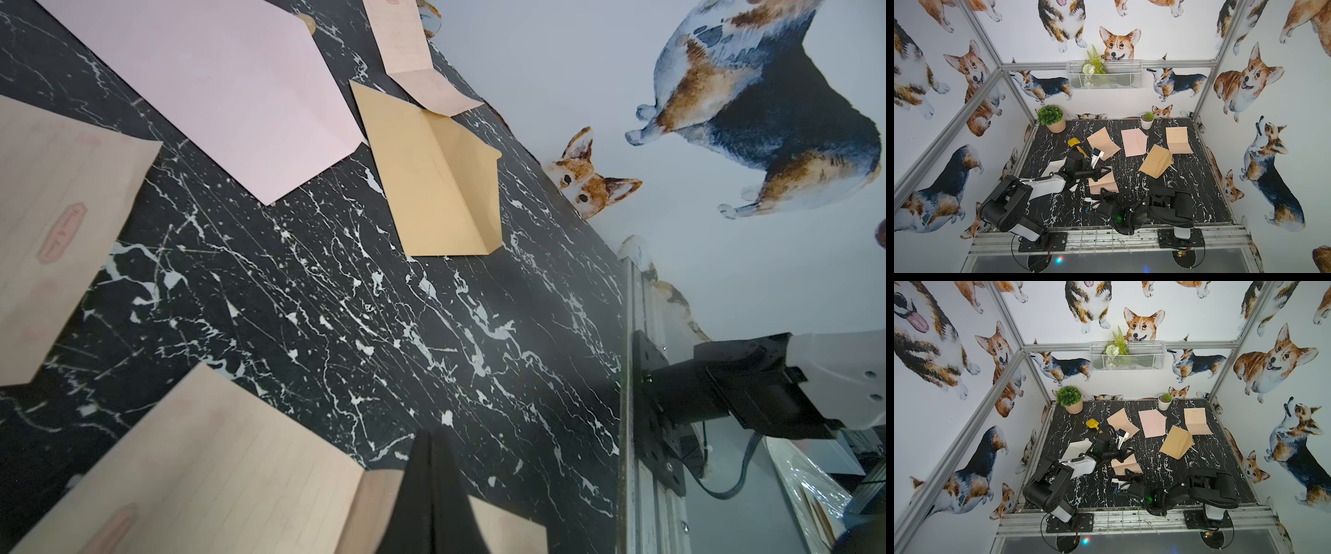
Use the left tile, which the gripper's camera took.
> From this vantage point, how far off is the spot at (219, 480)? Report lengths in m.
Its depth is about 0.141 m.
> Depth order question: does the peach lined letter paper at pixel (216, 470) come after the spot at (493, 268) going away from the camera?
no
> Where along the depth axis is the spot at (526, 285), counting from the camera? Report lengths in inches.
14.3 in or so.
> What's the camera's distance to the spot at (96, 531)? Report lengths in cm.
It's about 11.5 cm away.
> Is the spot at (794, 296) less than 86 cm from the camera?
yes
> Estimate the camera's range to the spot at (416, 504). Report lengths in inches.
I'd estimate 2.6 in.
